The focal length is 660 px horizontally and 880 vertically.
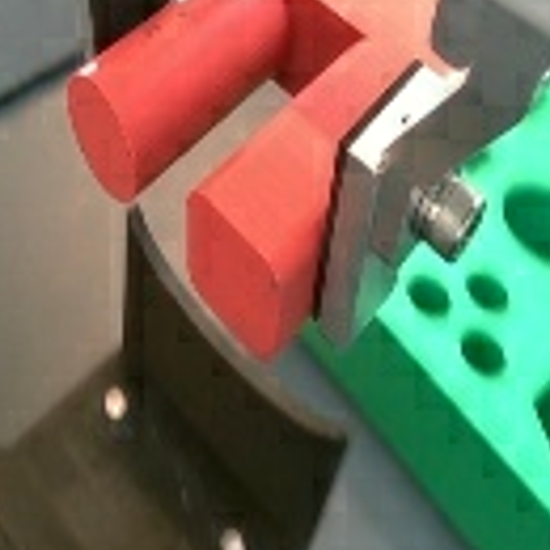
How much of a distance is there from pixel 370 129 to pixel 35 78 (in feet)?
1.234

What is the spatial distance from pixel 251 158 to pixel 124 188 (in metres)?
0.032

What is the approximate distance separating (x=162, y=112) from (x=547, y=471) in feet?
0.720

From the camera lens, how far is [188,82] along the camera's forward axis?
0.141 meters

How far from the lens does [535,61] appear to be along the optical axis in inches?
3.85

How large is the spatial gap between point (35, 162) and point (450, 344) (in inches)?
9.93

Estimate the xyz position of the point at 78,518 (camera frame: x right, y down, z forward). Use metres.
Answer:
(-0.085, 0.079, 0.275)

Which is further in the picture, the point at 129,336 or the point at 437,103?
the point at 129,336

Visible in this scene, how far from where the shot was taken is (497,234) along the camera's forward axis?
0.361m

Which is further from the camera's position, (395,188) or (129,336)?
(129,336)

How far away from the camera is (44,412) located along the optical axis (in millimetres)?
306

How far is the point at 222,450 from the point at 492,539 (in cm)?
12.5

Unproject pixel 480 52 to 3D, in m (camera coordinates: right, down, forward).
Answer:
(0.031, -0.025, 0.105)

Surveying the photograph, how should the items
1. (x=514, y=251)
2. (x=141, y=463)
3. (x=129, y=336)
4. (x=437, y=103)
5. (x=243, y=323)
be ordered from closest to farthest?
1. (x=437, y=103)
2. (x=243, y=323)
3. (x=141, y=463)
4. (x=129, y=336)
5. (x=514, y=251)

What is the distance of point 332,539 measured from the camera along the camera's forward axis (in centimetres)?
30.4

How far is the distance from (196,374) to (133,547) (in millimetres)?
63

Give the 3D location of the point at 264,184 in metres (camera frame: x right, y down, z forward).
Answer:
(-0.002, -0.013, 0.124)

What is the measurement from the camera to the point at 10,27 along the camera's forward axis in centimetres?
41.8

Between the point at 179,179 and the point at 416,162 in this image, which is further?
the point at 179,179

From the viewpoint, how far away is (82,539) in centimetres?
27.1

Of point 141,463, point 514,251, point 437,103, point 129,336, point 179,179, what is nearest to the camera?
point 437,103

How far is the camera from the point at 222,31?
0.485ft

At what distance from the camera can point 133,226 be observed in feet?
0.934
